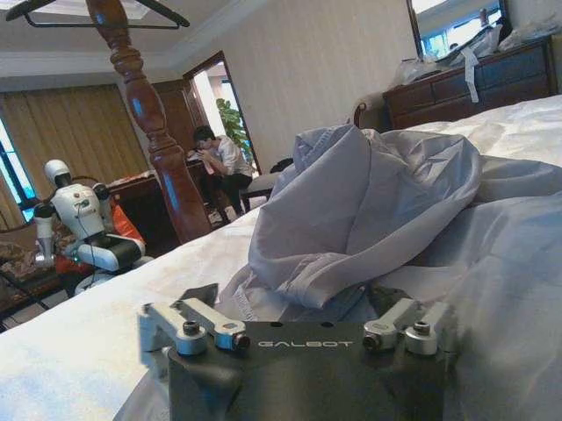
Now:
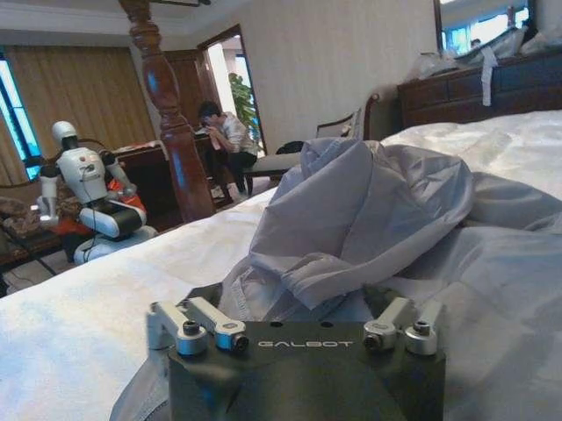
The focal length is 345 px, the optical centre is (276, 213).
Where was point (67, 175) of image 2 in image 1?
[62, 213]
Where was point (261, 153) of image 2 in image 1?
[255, 174]
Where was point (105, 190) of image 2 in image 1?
[102, 224]
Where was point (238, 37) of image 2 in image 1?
[222, 63]
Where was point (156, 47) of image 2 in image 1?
[139, 71]
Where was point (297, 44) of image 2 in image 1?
[280, 64]
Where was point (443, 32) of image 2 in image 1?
[421, 39]
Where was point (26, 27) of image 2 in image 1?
[14, 74]
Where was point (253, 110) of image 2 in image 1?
[243, 132]
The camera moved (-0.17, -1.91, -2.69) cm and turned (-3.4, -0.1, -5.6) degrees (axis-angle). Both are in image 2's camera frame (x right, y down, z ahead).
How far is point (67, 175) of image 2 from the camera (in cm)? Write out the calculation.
Same point in image 1: (62, 213)
Lens distortion: small
With the camera's turn undone = (62, 213) rotated by (3.4, 0.1, 5.6) degrees = (64, 172)
Shift in x = 64 - 67 = -3 px, too small to triangulate
Depth by eye: about 242.6 cm
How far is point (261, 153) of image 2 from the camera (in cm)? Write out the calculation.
Same point in image 1: (255, 174)
Lens distortion: small
With the camera's turn undone = (255, 174) rotated by (3.4, 0.1, 5.6) degrees = (260, 151)
Shift in y = 151 - 153 = -2 px, too small to triangulate
Depth by eye: about 488.9 cm
